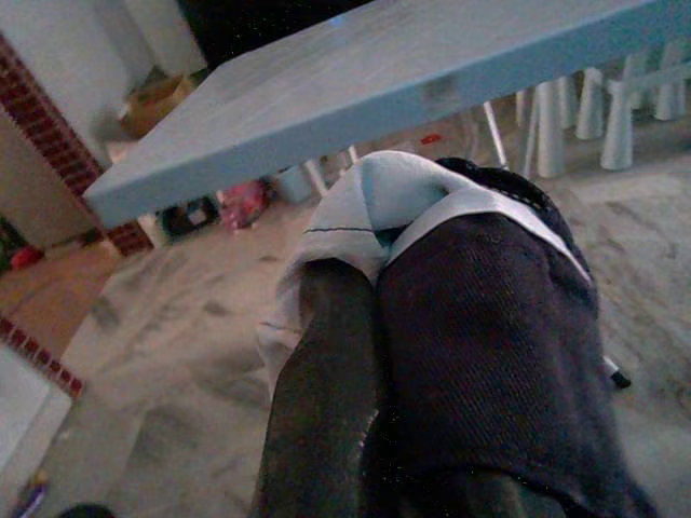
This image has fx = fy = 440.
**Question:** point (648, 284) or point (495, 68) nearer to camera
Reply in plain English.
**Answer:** From the camera's viewpoint, the closer of point (648, 284) and point (495, 68) is point (495, 68).

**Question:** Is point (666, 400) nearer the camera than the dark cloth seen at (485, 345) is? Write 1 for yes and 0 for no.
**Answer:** 0

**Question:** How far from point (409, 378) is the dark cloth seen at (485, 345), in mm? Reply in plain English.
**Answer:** From the dark cloth seen at (485, 345) to point (409, 378) it is 11 millimeters.

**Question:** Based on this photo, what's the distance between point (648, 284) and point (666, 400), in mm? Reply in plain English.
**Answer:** The real-world distance between point (648, 284) and point (666, 400) is approximately 291 millimeters.

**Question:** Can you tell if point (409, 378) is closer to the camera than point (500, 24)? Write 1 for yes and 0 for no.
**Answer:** 1

